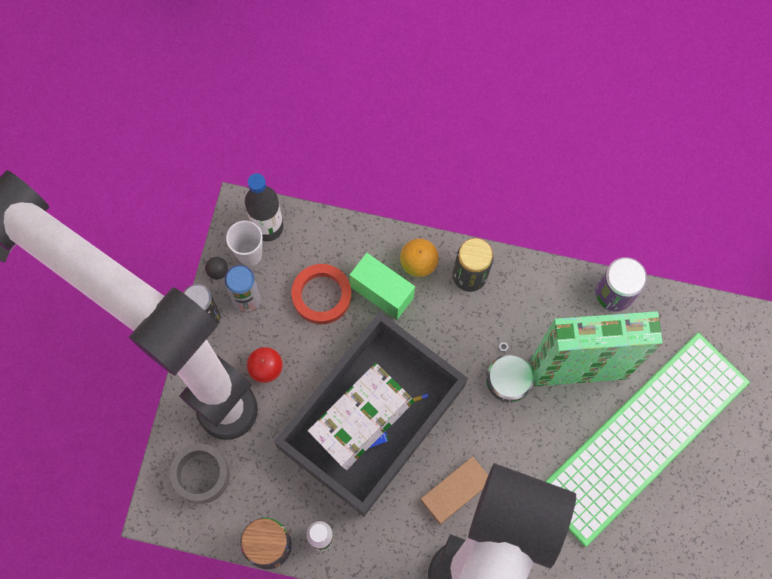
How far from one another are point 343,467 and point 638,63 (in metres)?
1.62

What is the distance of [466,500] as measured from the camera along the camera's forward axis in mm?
2039

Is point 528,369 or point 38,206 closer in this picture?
point 38,206

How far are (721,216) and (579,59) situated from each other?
575 mm

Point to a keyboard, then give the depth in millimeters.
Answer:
(647, 435), 2085 millimeters

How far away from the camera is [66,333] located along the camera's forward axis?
2.91m

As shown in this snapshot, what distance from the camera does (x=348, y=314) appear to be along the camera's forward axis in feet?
7.08

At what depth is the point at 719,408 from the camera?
2104 millimetres

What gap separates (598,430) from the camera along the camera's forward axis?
2091 mm

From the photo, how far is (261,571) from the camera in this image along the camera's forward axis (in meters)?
2.75

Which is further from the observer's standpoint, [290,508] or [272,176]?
[272,176]

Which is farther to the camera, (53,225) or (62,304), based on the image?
(62,304)

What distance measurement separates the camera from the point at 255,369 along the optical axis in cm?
207.0

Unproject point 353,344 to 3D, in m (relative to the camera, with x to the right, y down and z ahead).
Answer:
(-0.057, 0.098, 2.065)

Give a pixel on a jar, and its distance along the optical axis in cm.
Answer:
[473, 264], 205.0 cm

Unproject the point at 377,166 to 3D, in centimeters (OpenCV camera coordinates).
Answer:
(-2.3, -32.4, 305.3)

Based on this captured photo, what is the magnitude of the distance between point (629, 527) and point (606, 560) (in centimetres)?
7.3

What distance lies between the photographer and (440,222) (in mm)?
3011

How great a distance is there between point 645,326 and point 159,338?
795 mm
